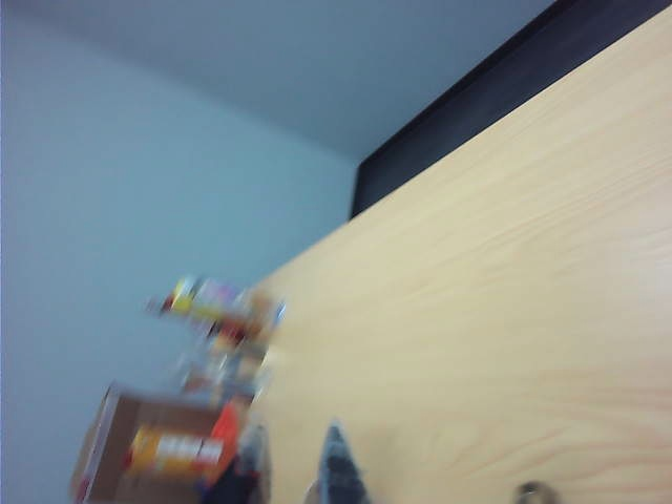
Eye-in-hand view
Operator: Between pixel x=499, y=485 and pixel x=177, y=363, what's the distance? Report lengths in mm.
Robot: 786mm
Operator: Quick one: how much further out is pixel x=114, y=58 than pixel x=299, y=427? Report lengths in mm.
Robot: 1309mm
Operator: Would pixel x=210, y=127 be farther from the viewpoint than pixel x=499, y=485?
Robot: yes
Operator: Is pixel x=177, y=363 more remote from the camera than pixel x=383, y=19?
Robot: no
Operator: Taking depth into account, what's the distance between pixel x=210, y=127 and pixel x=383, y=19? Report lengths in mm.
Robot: 999mm
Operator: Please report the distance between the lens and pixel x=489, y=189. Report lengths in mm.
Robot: 588mm
